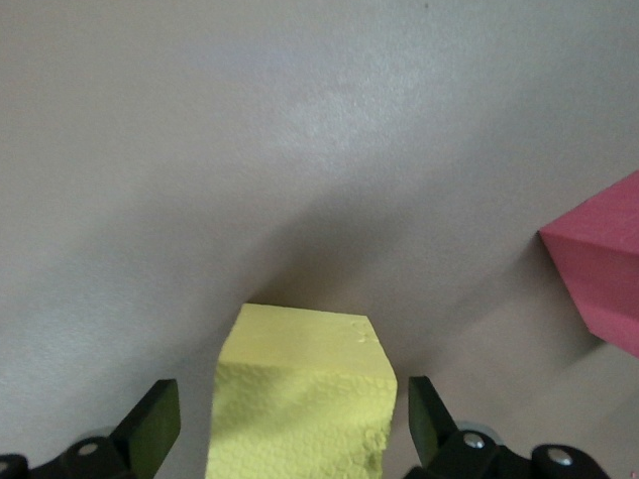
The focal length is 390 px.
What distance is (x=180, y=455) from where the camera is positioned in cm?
19.2

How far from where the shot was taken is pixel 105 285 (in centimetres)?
17.8

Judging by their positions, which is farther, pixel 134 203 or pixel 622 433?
pixel 622 433

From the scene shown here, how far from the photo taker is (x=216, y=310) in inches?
7.16

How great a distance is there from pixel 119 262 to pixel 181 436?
0.091 meters

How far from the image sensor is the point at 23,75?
0.537 ft

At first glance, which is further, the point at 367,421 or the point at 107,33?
the point at 107,33

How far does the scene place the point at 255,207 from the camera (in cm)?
17.5

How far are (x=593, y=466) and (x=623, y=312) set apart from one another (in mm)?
85

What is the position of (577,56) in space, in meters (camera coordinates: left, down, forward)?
(-0.114, -0.080, 0.170)

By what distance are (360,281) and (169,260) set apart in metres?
0.088

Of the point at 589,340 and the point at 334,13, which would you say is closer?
the point at 334,13

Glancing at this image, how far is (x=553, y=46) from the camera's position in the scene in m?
0.169

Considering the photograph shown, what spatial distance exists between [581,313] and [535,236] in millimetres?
44

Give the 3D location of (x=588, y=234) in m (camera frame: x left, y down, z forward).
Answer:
(-0.108, -0.002, 0.156)

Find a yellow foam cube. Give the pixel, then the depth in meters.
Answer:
(303, 404), 0.122 meters

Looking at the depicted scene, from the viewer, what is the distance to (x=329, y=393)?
0.122 metres

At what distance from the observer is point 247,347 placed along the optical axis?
132mm
